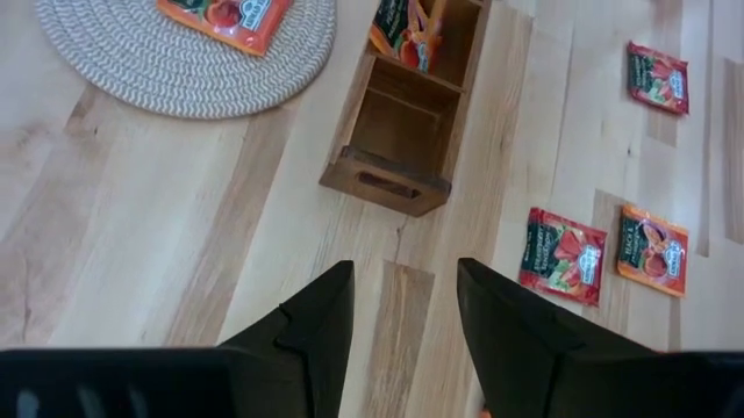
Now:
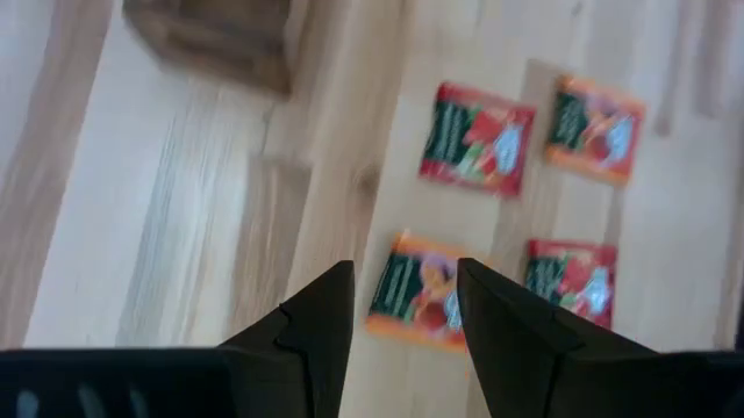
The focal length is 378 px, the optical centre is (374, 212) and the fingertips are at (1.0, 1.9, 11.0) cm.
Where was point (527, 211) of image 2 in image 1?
[604, 318]
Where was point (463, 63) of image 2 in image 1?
[547, 192]
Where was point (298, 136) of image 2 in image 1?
[424, 248]
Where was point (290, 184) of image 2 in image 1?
[416, 289]
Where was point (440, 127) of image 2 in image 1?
[534, 244]
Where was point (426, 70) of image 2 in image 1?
[519, 197]
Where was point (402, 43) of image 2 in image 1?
[501, 175]
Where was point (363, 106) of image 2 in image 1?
[473, 225]
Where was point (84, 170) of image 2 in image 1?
[253, 271]
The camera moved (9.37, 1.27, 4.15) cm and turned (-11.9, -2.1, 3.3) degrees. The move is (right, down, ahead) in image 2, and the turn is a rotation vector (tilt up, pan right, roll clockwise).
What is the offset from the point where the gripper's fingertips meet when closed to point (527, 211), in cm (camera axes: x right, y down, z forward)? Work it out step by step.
Match in image 1: (604, 318)
Lens distortion: small
Without the rotation = (604, 318) rotated by (11.9, 2.1, -3.3) degrees = (619, 225)
Shift in x = 619 − 527 = 92 px
Pixels from centre = 619 − 374 = 245 px
Depth = (focal length × move right − pixels from centre × move ahead) ÷ shift = (378 × 9.37 − 245 × 4.15) ÷ 92 = (3541.86 − 1016.75) ÷ 92 = 2525.11 ÷ 92 = 27.4 cm
Right of the camera = (x − centre x) × depth ÷ focal length = (527 − 374) × 27.4 ÷ 378 = 11.1 cm
Down from the camera = (y − centre y) × depth ÷ focal length = (211 − 212) × 27.4 ÷ 378 = -0.1 cm
From the fingertips = (right, down, depth) − fingertips = (11.1, -0.1, 27.4) − (1.0, 1.9, 11.0) = (10.1, -2.0, 16.4) cm
Between the fingers? no
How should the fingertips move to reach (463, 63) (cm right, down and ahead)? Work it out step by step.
Match in image 1: (547, 192)
Lens distortion: small
Without the rotation = (547, 192) rotated by (11.9, 2.1, -3.3) degrees = (567, 99)
Shift in x = 567 − 463 = 104 px
Pixels from centre = 567 − 374 = 193 px
Depth = (focal length × move right − pixels from centre × move ahead) ÷ shift = (378 × 9.37 − 193 × 4.15) ÷ 104 = (3541.86 − 800.95) ÷ 104 = 2740.91 ÷ 104 = 26.4 cm
Right of the camera = (x − centre x) × depth ÷ focal length = (463 − 374) × 26.4 ÷ 378 = 6.2 cm
Down from the camera = (y − centre y) × depth ÷ focal length = (63 − 212) × 26.4 ÷ 378 = -10.4 cm
From the fingertips = (right, down, depth) − fingertips = (6.2, -10.4, 26.4) − (1.0, 1.9, 11.0) = (5.2, -12.3, 15.4) cm
Between the fingers? no
